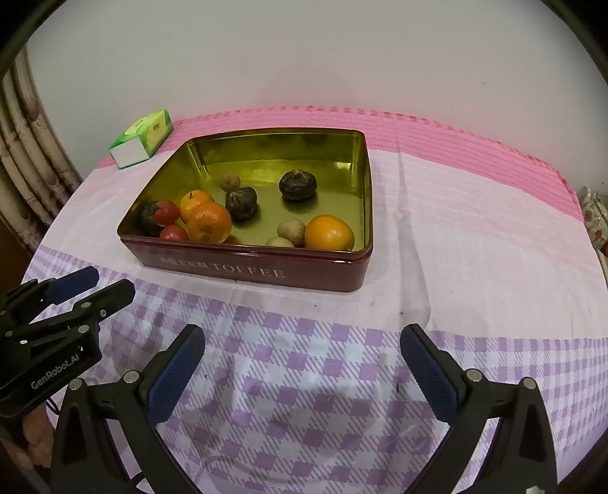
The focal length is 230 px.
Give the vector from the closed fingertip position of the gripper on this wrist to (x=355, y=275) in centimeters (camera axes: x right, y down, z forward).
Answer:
(3.6, -2.4, 3.2)

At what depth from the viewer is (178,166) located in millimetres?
261

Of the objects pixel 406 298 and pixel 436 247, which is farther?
pixel 436 247

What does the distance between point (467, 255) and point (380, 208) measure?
4.09 inches

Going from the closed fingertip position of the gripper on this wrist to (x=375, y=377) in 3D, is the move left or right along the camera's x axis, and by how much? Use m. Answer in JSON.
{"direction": "right", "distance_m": 0.050}

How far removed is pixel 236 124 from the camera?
383mm

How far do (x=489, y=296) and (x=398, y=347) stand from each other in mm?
108

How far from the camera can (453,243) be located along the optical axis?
0.652 ft

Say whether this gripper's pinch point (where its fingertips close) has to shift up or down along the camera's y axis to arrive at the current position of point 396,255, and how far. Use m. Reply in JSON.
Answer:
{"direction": "up", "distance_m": 0.039}

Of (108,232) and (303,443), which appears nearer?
(303,443)

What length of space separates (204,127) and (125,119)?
1.145ft

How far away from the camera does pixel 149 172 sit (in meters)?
0.33

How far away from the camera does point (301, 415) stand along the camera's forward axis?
13.3 cm

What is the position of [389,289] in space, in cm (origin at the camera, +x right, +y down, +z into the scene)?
(7.1, 2.6, 18.0)

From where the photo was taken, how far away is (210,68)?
0.34 metres

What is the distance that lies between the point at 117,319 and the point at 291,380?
18.5 cm

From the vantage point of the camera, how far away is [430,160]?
27.9cm

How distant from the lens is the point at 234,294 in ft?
0.62

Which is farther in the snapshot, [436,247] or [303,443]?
[436,247]

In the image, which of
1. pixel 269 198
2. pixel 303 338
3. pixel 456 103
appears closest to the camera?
pixel 303 338

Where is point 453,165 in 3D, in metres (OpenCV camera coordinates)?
(0.225, -0.137, 0.274)

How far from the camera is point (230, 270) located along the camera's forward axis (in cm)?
18.1

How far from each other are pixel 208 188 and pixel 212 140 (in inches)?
2.65

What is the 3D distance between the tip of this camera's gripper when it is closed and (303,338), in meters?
0.04

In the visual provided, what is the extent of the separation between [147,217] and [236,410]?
20.5 cm

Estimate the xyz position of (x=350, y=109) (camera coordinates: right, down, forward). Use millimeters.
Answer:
(92, -285, 378)

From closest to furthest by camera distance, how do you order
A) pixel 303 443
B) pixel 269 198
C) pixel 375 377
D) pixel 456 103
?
pixel 303 443 → pixel 375 377 → pixel 269 198 → pixel 456 103
